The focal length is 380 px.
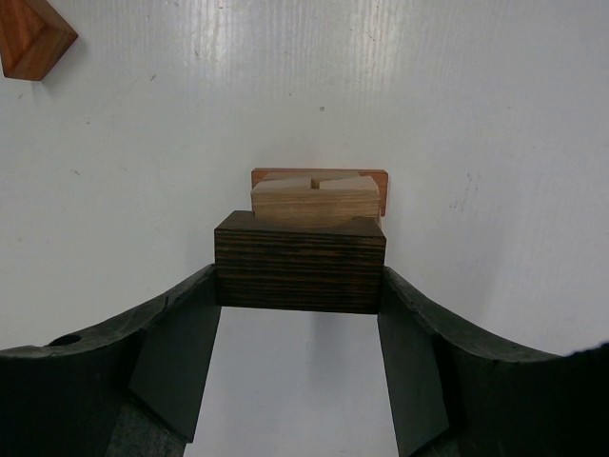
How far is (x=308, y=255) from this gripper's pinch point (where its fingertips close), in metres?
0.021

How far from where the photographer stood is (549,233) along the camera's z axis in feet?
0.865

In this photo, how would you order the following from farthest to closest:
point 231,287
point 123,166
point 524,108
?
point 123,166, point 524,108, point 231,287

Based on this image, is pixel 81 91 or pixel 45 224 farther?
pixel 45 224

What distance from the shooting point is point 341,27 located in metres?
0.230

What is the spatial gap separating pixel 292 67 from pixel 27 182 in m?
0.207

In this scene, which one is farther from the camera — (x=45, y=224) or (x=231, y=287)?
(x=45, y=224)

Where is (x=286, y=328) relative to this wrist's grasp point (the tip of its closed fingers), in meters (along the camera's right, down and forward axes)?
(-0.015, 0.062, 0.144)

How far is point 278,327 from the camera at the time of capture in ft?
0.962

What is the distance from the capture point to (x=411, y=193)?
10.19 inches

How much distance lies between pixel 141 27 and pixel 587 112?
0.291 m

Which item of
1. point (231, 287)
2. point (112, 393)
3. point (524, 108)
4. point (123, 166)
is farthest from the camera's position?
point (123, 166)

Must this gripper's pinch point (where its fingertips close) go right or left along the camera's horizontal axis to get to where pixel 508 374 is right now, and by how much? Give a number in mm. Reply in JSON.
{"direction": "right", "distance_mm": 31}

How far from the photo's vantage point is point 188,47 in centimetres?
23.6

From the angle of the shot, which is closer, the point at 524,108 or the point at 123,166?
the point at 524,108

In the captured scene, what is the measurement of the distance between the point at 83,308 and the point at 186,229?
0.369 ft

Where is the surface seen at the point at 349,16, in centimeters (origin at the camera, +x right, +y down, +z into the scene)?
(2.3, -12.9, 22.8)

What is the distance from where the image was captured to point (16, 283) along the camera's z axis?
0.290 metres

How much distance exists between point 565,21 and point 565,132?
2.63 inches

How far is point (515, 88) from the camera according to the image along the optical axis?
0.775 ft

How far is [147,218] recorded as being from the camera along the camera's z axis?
0.270 m

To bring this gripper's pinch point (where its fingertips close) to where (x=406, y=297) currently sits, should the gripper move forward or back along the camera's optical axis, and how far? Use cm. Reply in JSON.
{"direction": "back", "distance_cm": 4.3}

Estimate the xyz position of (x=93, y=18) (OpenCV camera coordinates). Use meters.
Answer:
(-0.138, -0.131, 0.233)

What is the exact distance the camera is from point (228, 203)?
266 millimetres

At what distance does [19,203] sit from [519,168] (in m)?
0.356

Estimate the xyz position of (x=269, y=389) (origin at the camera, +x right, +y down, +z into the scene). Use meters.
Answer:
(-0.035, 0.137, 0.311)

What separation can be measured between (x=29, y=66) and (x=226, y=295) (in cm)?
20.8
